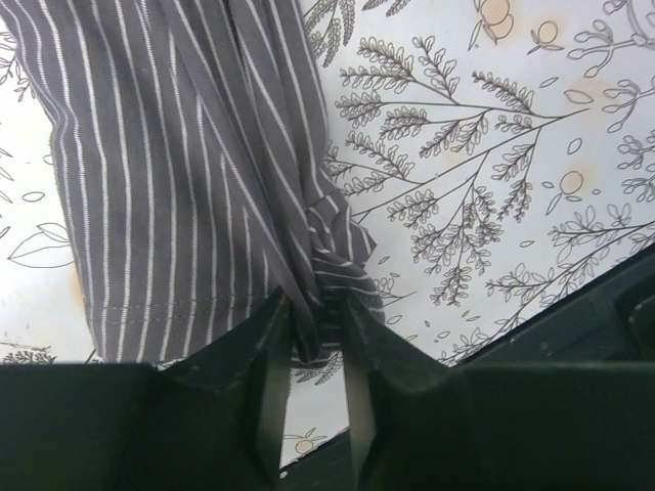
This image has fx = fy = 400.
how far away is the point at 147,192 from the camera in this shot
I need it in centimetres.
15.4 cm
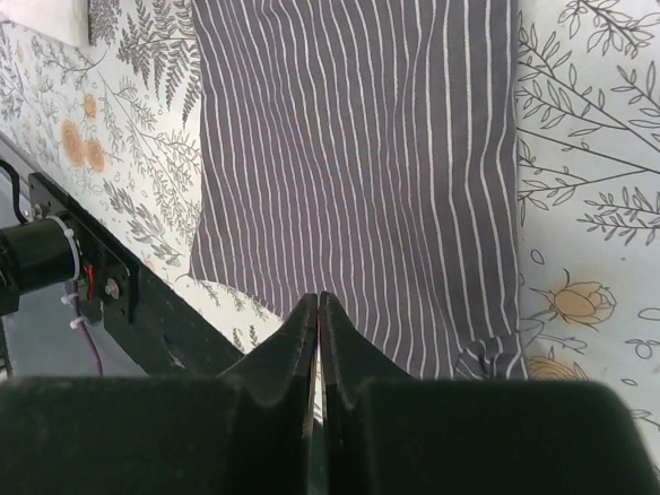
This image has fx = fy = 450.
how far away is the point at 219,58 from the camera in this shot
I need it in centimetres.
23.8 cm
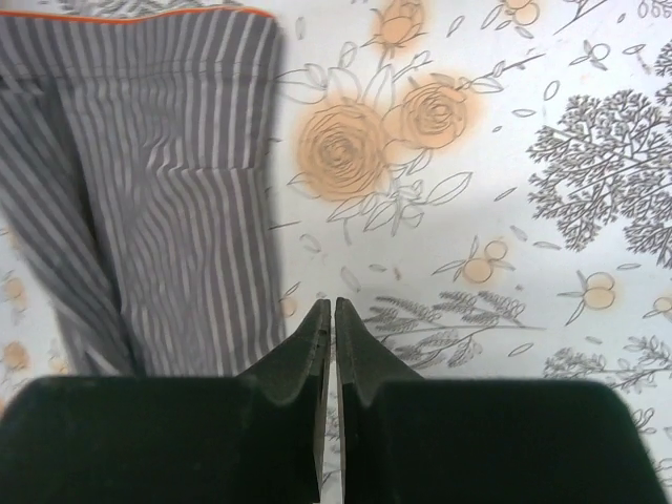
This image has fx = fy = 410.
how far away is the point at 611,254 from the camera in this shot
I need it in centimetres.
16.0 cm
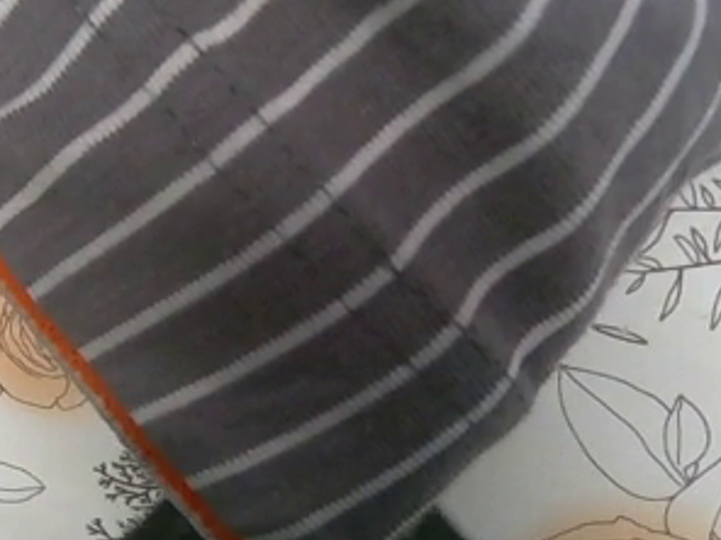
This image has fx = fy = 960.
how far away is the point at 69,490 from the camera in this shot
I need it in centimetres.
16.3 cm
